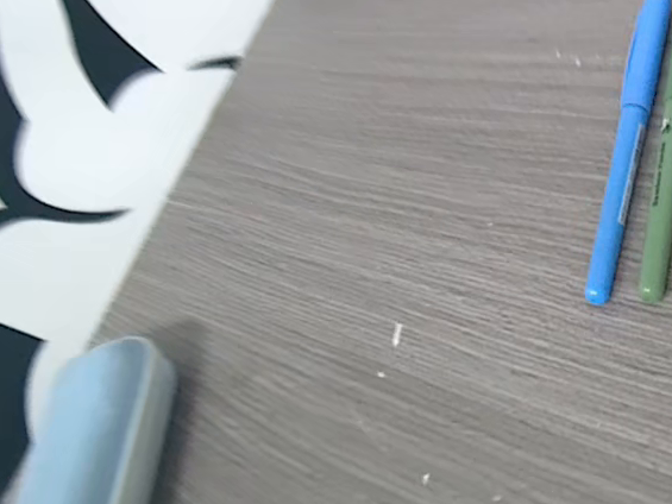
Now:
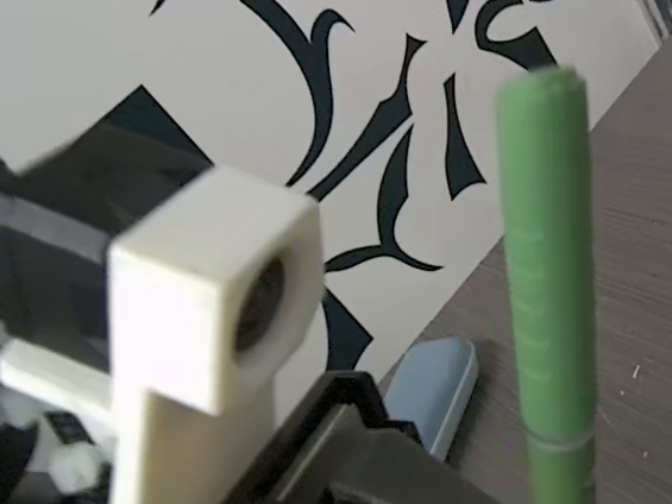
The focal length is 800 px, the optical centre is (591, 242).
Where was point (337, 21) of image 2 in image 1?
out of view
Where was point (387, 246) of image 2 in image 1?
[15, 204]
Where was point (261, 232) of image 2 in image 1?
moved
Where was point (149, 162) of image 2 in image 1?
moved
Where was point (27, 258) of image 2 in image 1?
moved
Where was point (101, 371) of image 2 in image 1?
out of view
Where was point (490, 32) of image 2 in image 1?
out of view
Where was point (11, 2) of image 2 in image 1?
out of view
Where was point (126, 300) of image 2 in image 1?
out of view
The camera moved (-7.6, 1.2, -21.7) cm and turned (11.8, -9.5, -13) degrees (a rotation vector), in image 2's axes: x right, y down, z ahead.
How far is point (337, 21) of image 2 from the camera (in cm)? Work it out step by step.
Same point in image 1: out of view, so can't triangulate
Depth by eye ~ 70.7 cm
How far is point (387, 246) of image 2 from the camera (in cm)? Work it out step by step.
Same point in image 1: (15, 204)
Lens distortion: small
With the camera's turn undone = (15, 204) rotated by (-11.8, 9.5, 13) degrees = (200, 262)
Parallax in x = 200 - 387 = -187 px
Pixels from centre = 200 - 591 = -391 px
Depth = (focal length * move right - pixels from centre * move ahead) / parallax = (800 * (-7.6) - (-391) * (-21.7)) / (-187) = (-6080 - 8484.7) / (-187) = -14564.7 / (-187) = 77.9 cm
